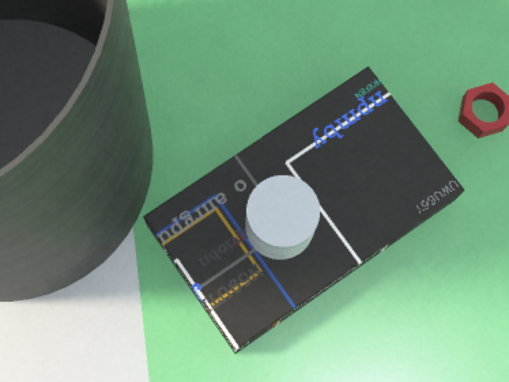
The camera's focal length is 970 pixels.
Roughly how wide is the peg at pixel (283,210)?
18 millimeters
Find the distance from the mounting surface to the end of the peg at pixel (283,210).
18 millimeters
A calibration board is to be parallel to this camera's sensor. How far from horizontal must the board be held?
14 deg
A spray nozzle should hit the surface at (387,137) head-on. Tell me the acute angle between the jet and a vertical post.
0 deg
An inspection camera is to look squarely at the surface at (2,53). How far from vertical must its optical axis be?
0 deg
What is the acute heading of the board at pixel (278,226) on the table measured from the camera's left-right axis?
35 deg
